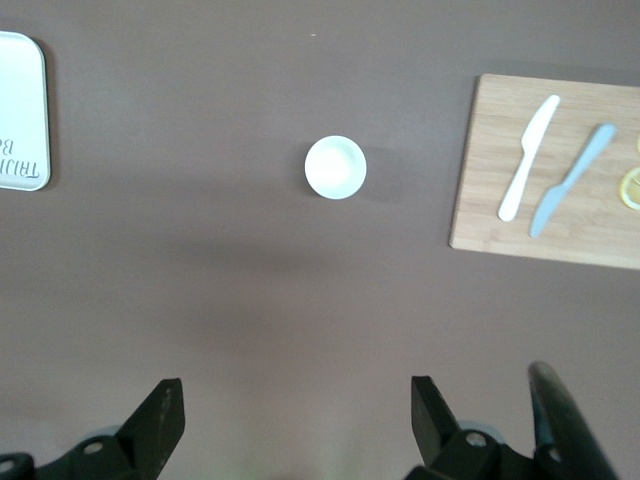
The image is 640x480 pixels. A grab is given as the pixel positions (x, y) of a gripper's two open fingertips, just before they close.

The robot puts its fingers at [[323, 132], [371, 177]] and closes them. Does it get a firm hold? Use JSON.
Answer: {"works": true}

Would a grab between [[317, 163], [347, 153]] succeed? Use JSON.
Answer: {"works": false, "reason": "too_narrow"}

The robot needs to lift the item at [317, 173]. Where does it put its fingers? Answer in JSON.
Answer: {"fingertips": [[303, 173], [368, 175]]}

